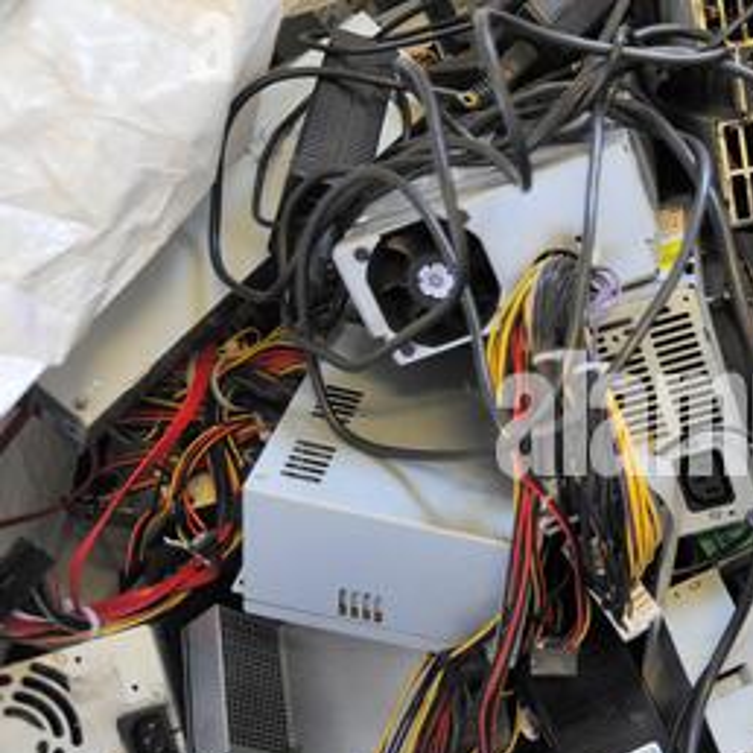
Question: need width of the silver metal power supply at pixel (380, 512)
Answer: ~6.0 inches.

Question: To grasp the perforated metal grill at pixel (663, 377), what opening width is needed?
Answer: ~2.0 inches.

